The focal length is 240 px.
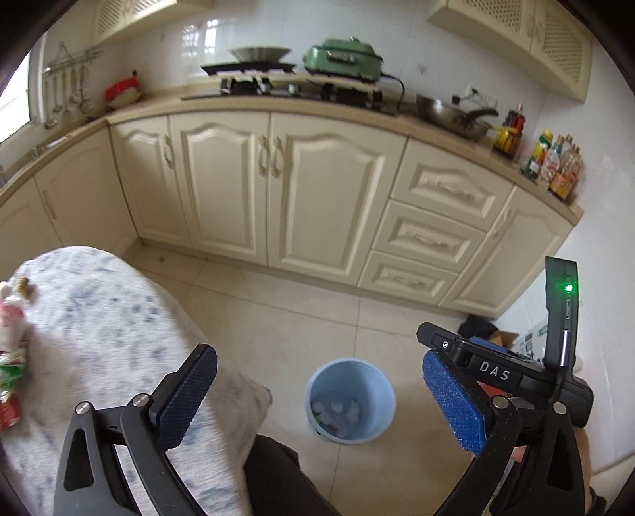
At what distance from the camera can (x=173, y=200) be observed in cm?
88.6

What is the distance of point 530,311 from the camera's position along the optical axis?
0.809 m

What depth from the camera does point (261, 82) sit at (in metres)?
0.632

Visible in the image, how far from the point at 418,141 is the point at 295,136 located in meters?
0.351

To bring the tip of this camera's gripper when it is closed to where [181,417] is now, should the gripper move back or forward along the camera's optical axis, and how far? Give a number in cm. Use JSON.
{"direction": "back", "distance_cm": 6.1}

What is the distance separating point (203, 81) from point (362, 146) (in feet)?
3.349

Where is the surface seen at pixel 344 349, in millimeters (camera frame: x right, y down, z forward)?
(97, 269, 923)

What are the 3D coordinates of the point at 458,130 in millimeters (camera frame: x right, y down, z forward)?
(461, -487, 629)

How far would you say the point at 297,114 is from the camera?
595mm

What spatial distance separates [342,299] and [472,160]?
75.4cm

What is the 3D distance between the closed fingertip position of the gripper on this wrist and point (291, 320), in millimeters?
866

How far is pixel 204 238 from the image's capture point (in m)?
1.019

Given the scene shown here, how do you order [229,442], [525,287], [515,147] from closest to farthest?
[229,442] < [515,147] < [525,287]

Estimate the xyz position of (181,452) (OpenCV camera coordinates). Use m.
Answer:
(-0.093, 0.118, 0.121)

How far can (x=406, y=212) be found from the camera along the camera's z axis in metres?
0.761

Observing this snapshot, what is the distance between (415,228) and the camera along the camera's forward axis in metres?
0.796

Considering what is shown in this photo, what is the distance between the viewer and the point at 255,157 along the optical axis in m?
0.715

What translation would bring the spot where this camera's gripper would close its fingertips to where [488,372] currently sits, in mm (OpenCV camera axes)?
(126, 34, 15)

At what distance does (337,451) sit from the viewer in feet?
2.153

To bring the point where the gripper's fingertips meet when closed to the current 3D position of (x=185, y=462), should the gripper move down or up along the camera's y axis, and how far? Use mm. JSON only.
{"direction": "down", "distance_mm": 88}

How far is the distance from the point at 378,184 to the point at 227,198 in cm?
53.2

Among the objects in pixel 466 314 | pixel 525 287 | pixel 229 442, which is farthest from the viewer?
pixel 466 314

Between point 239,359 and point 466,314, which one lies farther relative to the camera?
point 466,314

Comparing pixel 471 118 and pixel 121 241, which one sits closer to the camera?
pixel 471 118

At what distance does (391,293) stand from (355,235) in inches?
13.06

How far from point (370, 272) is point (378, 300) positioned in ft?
0.608

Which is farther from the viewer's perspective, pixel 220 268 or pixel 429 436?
pixel 220 268
